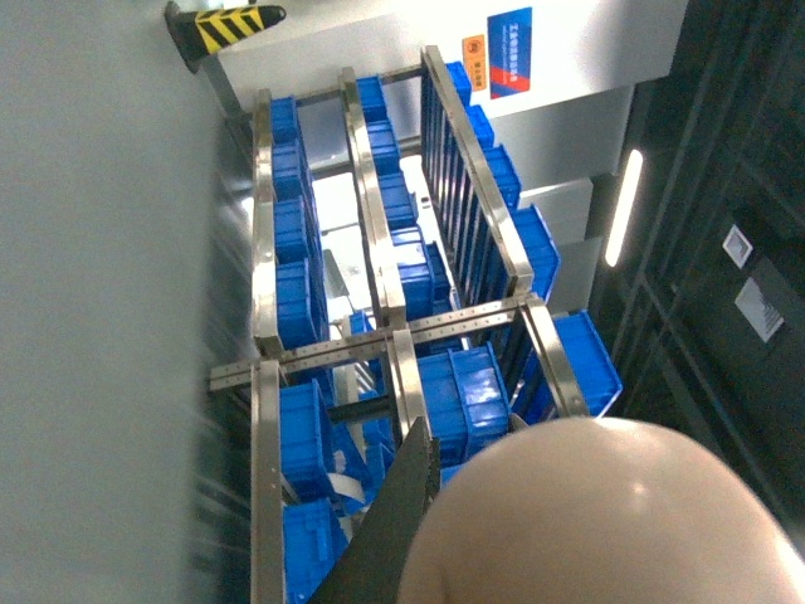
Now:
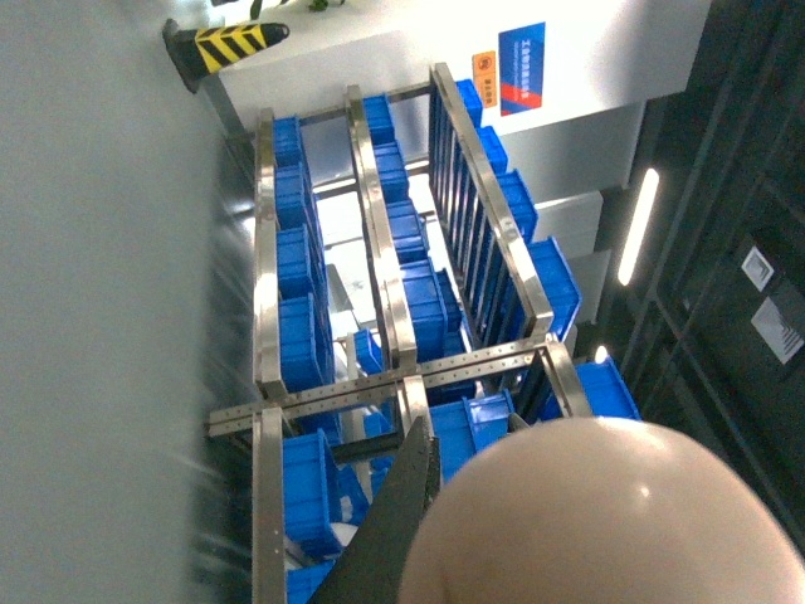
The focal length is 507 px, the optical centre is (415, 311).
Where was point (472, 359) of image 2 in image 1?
[458, 317]
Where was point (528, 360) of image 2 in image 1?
[511, 317]
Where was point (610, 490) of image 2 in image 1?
on the gripper
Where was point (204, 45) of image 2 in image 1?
[204, 27]
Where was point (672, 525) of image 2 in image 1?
on the gripper
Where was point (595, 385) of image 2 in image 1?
[571, 336]
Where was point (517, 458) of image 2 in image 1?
on the gripper
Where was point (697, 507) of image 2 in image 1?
on the gripper
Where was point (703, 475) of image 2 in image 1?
on the gripper
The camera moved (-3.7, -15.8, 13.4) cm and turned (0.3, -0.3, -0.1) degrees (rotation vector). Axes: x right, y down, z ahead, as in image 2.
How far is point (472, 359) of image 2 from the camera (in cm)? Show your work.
Match in image 1: (458, 317)
Lens distortion: small
With the camera's turn undone = (458, 317) rotated by (-0.3, 0.3, 0.1) degrees = (461, 320)
Disparity in y = 320 − 359 = -39 px
Pixels from centre = 320 − 311 = 9 px
Depth = (focal length × move down − pixels from centre × move ahead) ÷ disparity = (507 × (-15.8) − 9 × 13.4) ÷ (-39) = (-8010.6 − 120.6) ÷ (-39) = -8131.2 ÷ (-39) = 208.5 cm
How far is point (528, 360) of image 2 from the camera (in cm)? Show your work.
Match in image 1: (511, 317)
Lens distortion: small
With the camera's turn undone = (511, 317) rotated by (-0.3, 0.3, 0.1) degrees = (514, 320)
Disparity in y = 320 − 360 = -40 px
Pixels from centre = 320 − 311 = 9 px
Depth = (focal length × move down − pixels from centre × move ahead) ÷ disparity = (507 × (-15.8) − 9 × 13.4) ÷ (-40) = (-8010.6 − 120.6) ÷ (-40) = -8131.2 ÷ (-40) = 203.3 cm
